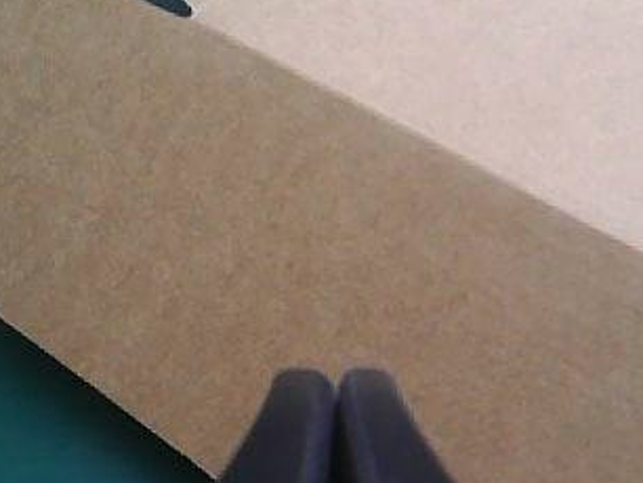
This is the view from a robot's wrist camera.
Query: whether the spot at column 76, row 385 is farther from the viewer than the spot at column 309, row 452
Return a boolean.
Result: true
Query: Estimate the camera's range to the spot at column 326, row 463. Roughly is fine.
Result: 0.10 metres
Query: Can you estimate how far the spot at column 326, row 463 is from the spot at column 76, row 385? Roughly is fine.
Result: 0.21 metres
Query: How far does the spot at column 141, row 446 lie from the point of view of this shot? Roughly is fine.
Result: 0.29 metres
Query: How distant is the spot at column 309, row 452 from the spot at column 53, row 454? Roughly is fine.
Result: 0.21 metres
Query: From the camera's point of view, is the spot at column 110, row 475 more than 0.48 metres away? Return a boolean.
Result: false
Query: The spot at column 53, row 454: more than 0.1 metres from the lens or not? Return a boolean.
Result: true
